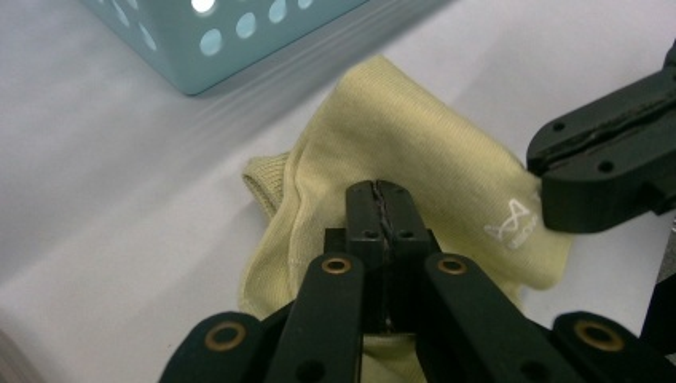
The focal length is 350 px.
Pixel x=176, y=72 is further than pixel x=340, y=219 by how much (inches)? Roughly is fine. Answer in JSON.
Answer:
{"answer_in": 1}
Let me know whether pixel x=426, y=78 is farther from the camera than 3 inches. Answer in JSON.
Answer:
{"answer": true}
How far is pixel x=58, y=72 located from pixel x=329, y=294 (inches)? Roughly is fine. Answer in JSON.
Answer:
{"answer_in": 5}
